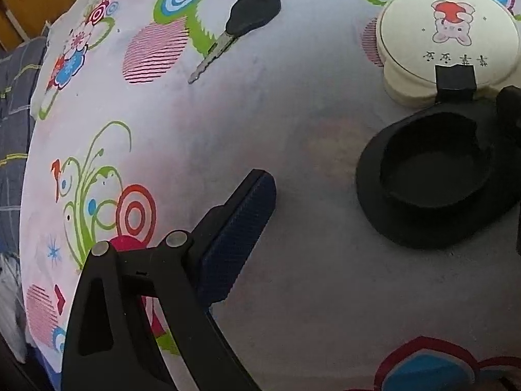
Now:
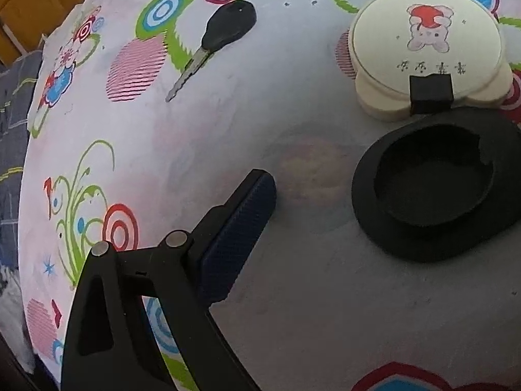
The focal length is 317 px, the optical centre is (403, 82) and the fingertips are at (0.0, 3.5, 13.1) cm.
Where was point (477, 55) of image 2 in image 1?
[497, 49]
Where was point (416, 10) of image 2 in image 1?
[440, 6]
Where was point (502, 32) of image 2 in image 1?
[519, 29]
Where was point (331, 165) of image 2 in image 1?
[358, 146]
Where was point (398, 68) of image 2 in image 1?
[425, 58]
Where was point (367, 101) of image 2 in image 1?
[395, 88]
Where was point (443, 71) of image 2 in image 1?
[466, 62]
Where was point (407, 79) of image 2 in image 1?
[433, 68]
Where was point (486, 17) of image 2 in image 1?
[505, 14]
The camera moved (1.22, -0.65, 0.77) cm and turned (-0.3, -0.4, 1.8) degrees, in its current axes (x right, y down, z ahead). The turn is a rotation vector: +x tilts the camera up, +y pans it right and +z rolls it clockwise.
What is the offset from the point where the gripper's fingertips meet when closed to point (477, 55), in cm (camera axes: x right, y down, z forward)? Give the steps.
Match in image 1: (497, 49)
Lens distortion: too large to triangulate
Depth by eye ≈ 14.0 cm
Right of the camera = (x - centre x) × depth / focal length = (477 - 403) × 14.0 / 317 = 3.3 cm
Down from the camera = (y - centre y) × depth / focal length = (55 - 82) × 14.0 / 317 = -1.2 cm
Offset = (right, down, depth) - fingertips = (3.3, -1.2, 14.0) - (0.0, 3.5, 13.1) = (3.3, -4.7, 0.9) cm
Between the fingers? no
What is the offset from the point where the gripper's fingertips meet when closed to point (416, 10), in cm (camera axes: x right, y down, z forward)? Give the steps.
Match in image 1: (440, 6)
Lens distortion: small
Without the rotation = (440, 6) rotated by (0.3, 0.4, -1.8) degrees = (440, 3)
Parallax in x = 440 - 416 = 24 px
Pixels from centre = 440 - 403 = 37 px
Depth = (focal length × move right - pixels from centre × move ahead) / parallax = (317 × 1.22 - 37 × 0.77) / 24 = (386.74 - 28.49) / 24 = 358.25 / 24 = 14.9 cm
Right of the camera = (x - centre x) × depth / focal length = (416 - 403) × 14.9 / 317 = 0.6 cm
Down from the camera = (y - centre y) × depth / focal length = (10 - 82) × 14.9 / 317 = -3.4 cm
Offset = (right, down, depth) - fingertips = (0.6, -3.4, 14.9) - (0.0, 3.5, 13.1) = (0.6, -6.9, 1.8) cm
Between the fingers? no
